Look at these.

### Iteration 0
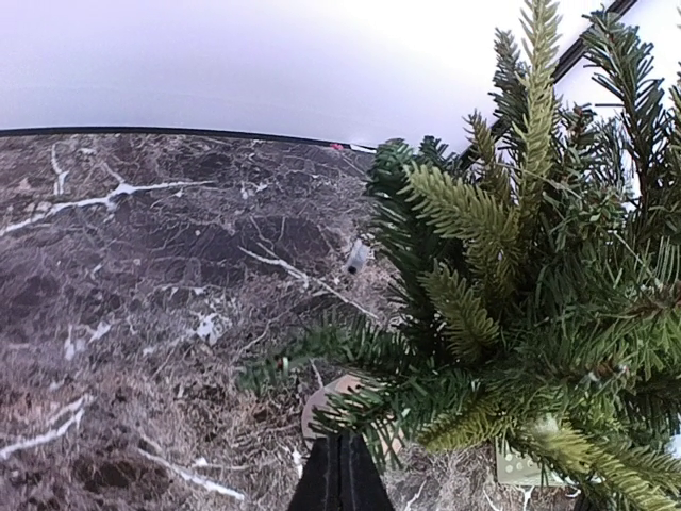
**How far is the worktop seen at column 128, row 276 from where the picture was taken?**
27.3 cm

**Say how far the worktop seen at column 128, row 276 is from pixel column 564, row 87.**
92.1 cm

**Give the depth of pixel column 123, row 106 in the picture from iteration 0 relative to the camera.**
35.8 cm


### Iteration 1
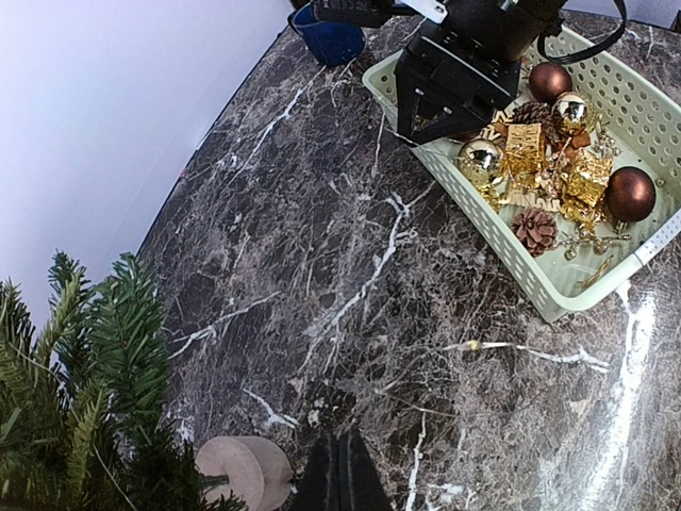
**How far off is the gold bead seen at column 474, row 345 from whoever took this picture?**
27.4 cm


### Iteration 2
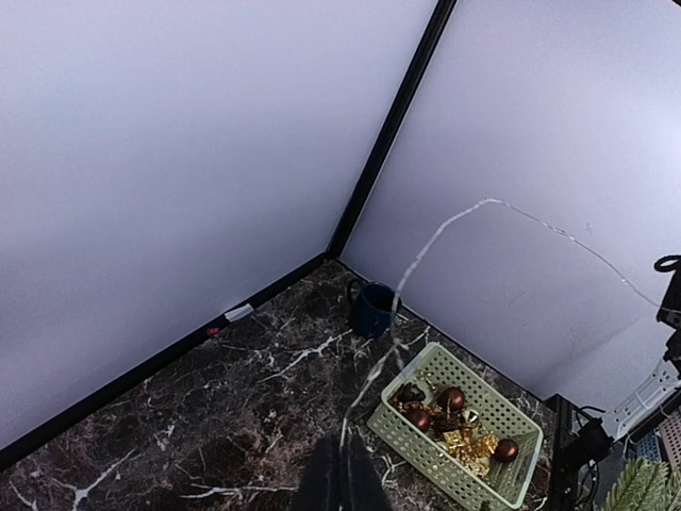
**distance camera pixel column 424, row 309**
93.1 cm

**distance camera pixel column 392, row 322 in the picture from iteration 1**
31.2 cm

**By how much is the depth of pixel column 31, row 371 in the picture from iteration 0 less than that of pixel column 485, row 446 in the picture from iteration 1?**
4.8 cm

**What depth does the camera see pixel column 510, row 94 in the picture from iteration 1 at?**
17.5 cm

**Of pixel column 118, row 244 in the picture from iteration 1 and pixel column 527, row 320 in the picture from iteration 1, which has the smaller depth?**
pixel column 527, row 320 in the picture from iteration 1

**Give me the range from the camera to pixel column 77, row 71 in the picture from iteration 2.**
21.6 cm

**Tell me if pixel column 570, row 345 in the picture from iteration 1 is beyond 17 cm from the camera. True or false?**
true

